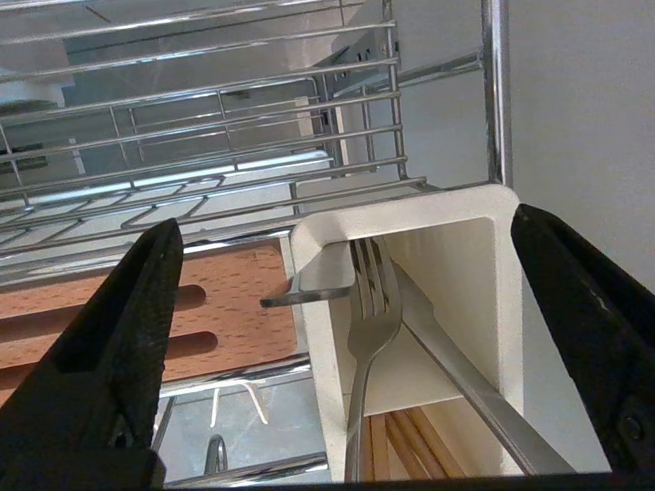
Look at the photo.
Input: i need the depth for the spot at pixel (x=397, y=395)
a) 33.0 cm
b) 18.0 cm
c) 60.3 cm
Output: b
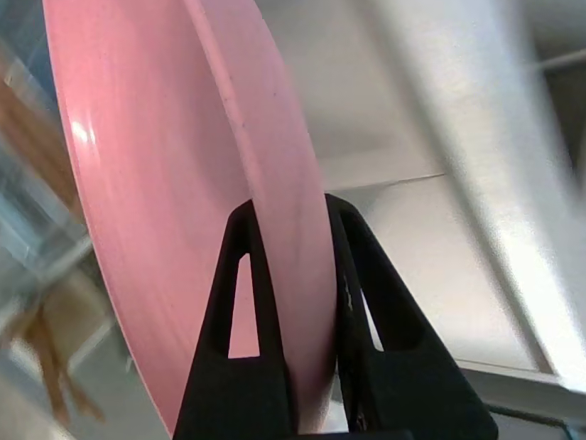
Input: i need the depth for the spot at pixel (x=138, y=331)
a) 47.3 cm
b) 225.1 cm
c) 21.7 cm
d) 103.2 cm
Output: c
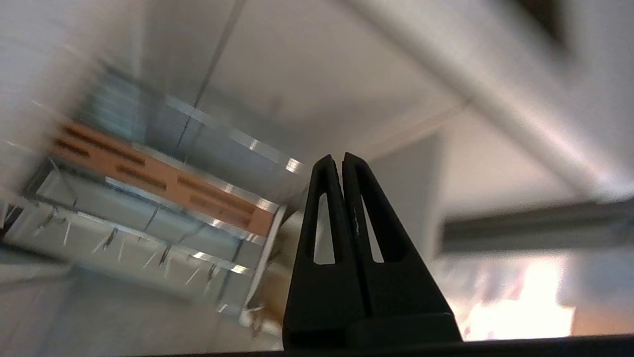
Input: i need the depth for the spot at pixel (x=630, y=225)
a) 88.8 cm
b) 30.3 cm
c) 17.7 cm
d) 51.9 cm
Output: d
